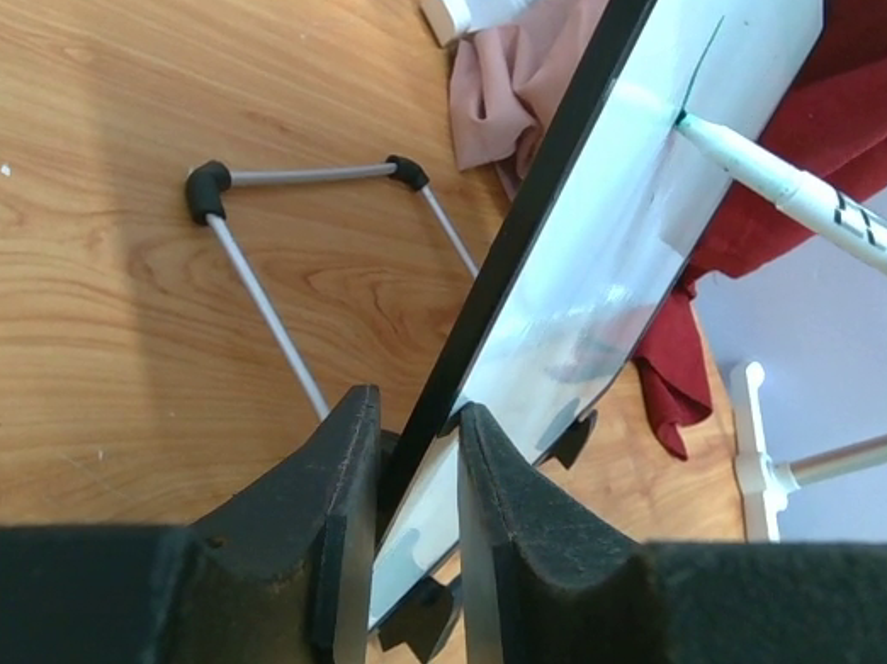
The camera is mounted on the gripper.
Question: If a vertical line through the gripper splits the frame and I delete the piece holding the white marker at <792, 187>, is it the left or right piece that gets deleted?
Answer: Right

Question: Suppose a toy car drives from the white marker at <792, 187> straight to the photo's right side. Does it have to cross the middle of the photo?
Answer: No

